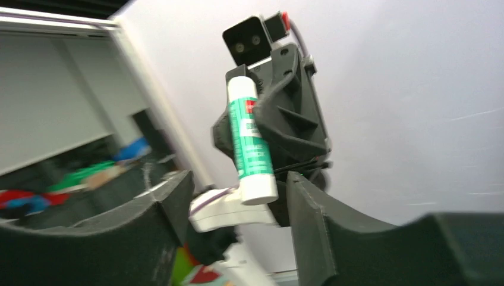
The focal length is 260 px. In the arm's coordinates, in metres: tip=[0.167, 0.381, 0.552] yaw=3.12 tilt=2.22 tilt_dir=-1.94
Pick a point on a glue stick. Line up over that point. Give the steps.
Glue stick: at (252, 157)
Spot straight below the gripper: (238, 176)
Error right in the image ≈ 0.012 m
Error up in the image ≈ -0.011 m (measured parallel to the ground, though from here the point appears above the landing spot)
Image right, in the arm's axes = (cos(yaw), sin(yaw)) = (cos(3.12), sin(3.12)) = (-1.000, 0.022)
Image up, in the arm's axes = (-sin(yaw), cos(yaw)) = (-0.022, -1.000)
Move = error right * image right + error up * image up = 0.012 * (-1.000, 0.022) + (-0.011) * (-0.022, -1.000) = (-0.012, 0.011) m
Goal = tip + move = (0.167, 0.381) + (-0.012, 0.011) = (0.155, 0.392) m
Distance to move = sqrt((-0.012)^2 + 0.011^2) = 0.016 m
Lined up before moving (within 0.02 m)? 0.016 < 0.02, so yes
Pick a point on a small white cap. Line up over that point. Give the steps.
Small white cap: at (258, 185)
Spot straight below the gripper: (238, 176)
Error right in the image ≈ 0.009 m
Error up in the image ≈ -0.017 m
Image right, in the arm's axes = (cos(yaw), sin(yaw)) = (cos(3.12), sin(3.12)) = (-1.000, 0.022)
Image up, in the arm's axes = (-sin(yaw), cos(yaw)) = (-0.022, -1.000)
Move = error right * image right + error up * image up = 0.009 * (-1.000, 0.022) + (-0.017) * (-0.022, -1.000) = (-0.009, 0.017) m
Goal = tip + move = (0.167, 0.381) + (-0.009, 0.017) = (0.158, 0.398) m
Distance to move = sqrt((-0.009)^2 + 0.017^2) = 0.019 m
Lined up before moving (within 0.02 m)? 0.019 < 0.02, so yes
